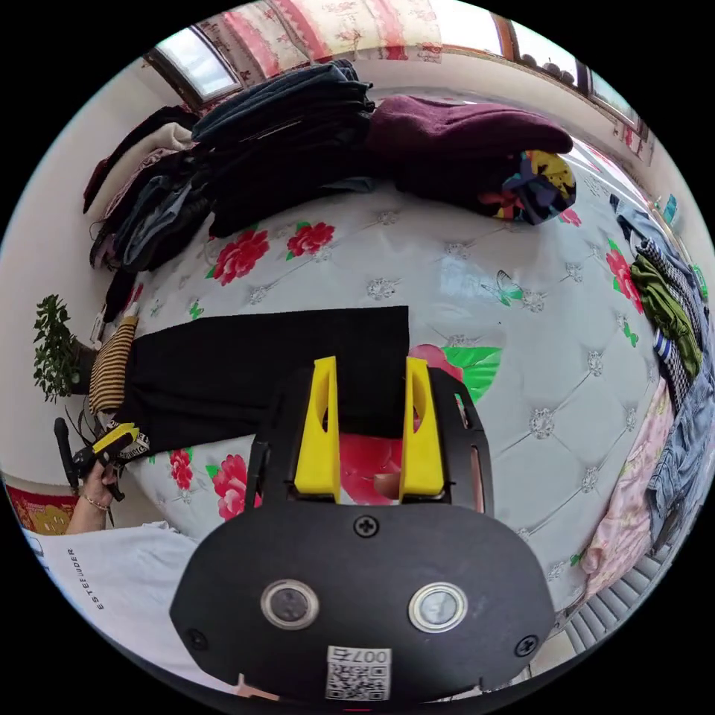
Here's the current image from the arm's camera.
Of point (411, 282) and point (354, 237), the more distant from the viewpoint is point (354, 237).
For point (199, 329) versus point (488, 223), closer to the camera is point (488, 223).
Point (171, 348) has a depth from the camera of 336 mm.
Point (196, 423) appears at a camera distance of 282 mm.
